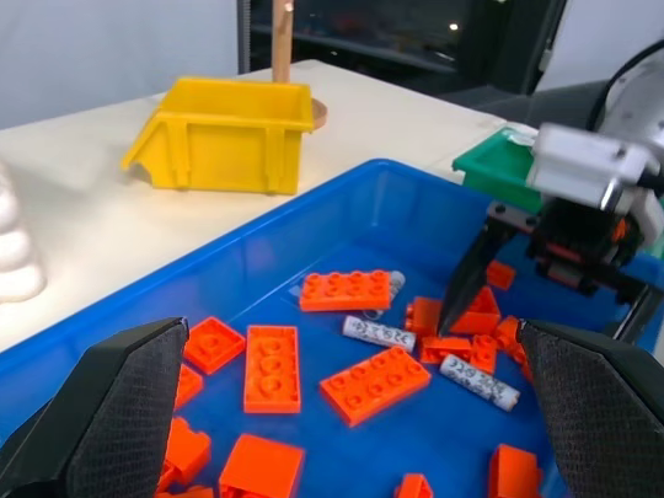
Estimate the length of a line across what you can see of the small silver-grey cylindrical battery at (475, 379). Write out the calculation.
True span ≈ 4.6 cm
Edges: (443, 361), (516, 403)
Span in pixels = √((516 - 443)² + (403 - 361)²) = 84 px
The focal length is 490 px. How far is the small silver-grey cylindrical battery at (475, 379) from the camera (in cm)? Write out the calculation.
Distance = focal length × true span / span in pixels = 490 × 4.6 / 84 = 26.8 cm
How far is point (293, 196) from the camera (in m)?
0.474
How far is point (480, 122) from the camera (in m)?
0.705
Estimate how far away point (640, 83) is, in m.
0.258
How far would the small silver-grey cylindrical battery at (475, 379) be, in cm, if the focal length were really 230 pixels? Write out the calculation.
Distance = focal length × true span / span in pixels = 230 × 4.6 / 84 = 12.6 cm
